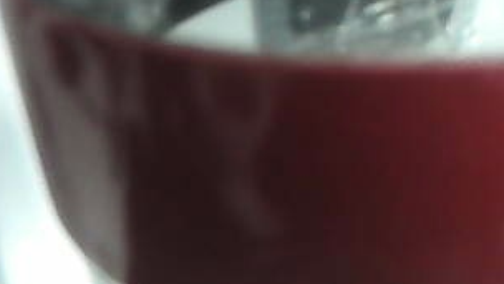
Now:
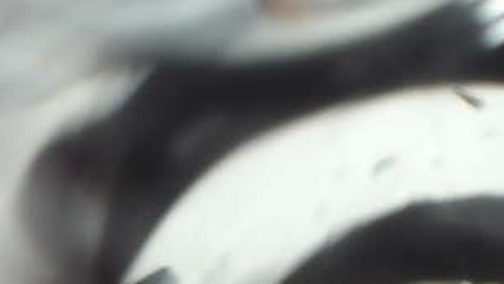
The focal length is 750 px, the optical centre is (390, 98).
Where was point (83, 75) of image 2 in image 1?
out of view
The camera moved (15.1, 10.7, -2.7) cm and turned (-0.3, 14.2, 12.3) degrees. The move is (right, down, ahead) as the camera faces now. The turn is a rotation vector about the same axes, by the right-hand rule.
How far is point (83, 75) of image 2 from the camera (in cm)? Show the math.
Same point in image 1: out of view, so can't triangulate
Estimated depth ≈ 24.5 cm
